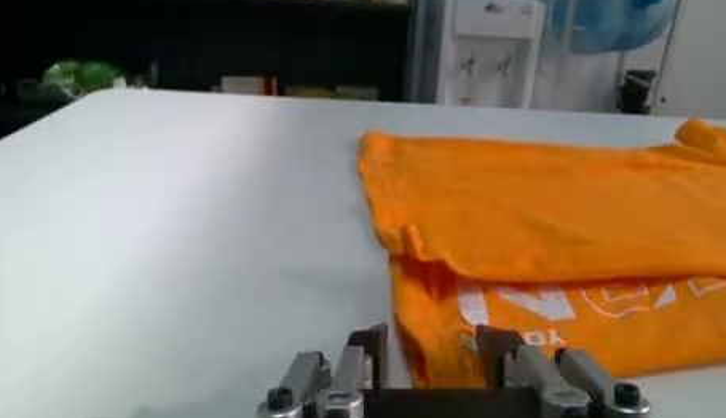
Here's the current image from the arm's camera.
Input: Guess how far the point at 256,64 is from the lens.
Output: Roughly 184.3 centimetres.
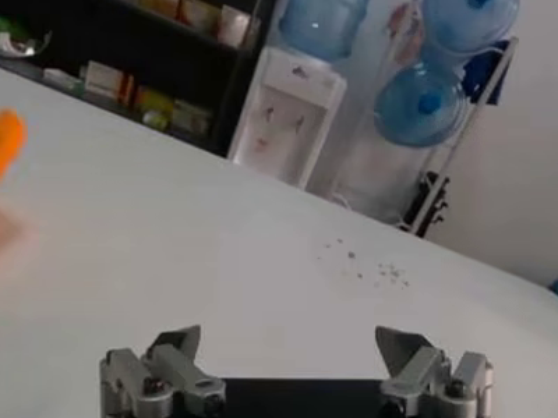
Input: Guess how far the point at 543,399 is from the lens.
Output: Roughly 42.1 centimetres.
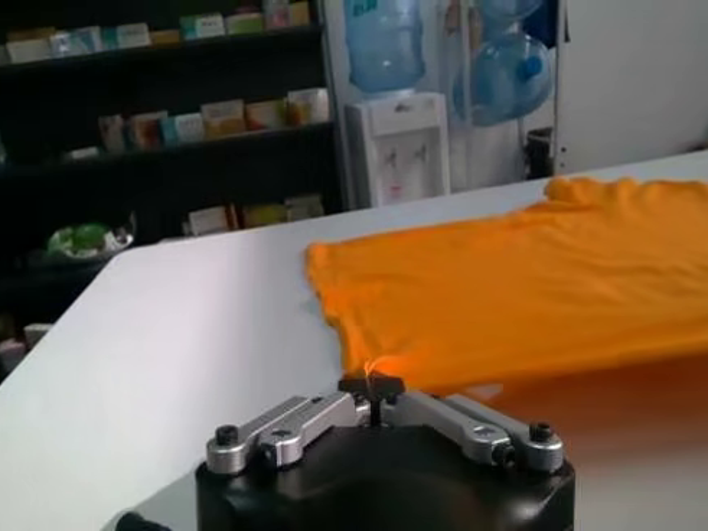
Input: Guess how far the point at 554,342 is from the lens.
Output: Roughly 34.1 centimetres.
